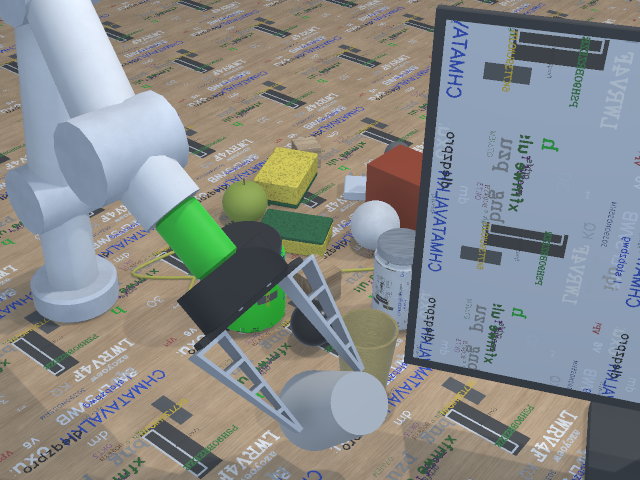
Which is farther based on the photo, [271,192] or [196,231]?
[271,192]

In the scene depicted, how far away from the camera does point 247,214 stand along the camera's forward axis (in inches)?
48.07

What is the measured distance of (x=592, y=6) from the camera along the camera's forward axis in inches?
78.29

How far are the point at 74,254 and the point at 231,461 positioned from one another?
0.320 m

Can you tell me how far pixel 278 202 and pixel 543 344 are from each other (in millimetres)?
540

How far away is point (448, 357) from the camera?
0.894m

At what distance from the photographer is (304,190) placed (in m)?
1.307

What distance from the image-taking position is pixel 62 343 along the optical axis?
3.420 ft

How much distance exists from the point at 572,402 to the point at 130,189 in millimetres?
539

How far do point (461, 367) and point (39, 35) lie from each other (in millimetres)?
514

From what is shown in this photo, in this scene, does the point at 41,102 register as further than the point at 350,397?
Yes

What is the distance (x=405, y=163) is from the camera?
1.225m

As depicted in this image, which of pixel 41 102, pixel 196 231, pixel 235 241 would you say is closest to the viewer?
pixel 196 231

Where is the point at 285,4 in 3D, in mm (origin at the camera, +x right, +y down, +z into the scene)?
(-77, -523, 1972)

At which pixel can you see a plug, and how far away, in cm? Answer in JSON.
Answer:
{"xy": [354, 187], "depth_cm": 131.0}

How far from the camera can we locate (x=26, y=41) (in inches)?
33.92

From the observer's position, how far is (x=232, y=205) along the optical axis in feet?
3.999

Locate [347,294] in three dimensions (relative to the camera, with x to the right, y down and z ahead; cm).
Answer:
(3.5, 6.9, 112.6)
